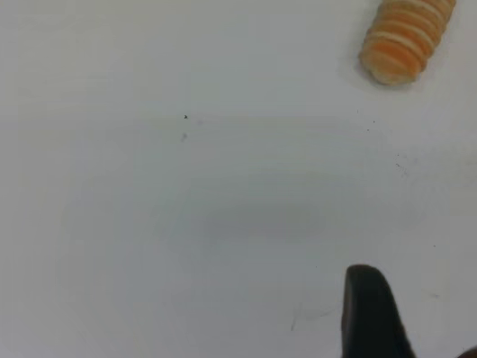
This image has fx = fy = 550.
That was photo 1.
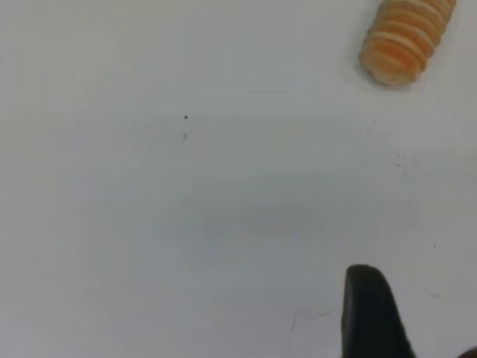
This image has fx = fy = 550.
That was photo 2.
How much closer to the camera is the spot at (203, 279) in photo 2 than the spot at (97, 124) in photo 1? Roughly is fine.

7 centimeters.

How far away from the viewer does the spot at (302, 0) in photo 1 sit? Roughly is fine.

57 centimeters.

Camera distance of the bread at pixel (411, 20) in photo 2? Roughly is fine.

49 centimeters.

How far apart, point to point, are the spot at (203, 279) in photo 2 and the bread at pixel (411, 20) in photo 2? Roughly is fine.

29 centimeters.

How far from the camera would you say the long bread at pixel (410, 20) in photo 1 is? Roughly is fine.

49 centimeters.

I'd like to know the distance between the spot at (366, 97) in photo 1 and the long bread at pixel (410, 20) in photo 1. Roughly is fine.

8 centimeters.

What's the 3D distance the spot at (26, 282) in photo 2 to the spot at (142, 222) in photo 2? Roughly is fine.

10 centimeters.

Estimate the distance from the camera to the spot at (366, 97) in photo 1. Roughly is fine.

51 centimeters.

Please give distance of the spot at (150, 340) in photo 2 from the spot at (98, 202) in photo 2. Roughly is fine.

13 centimeters.

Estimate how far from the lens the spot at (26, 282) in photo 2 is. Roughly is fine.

45 centimeters.

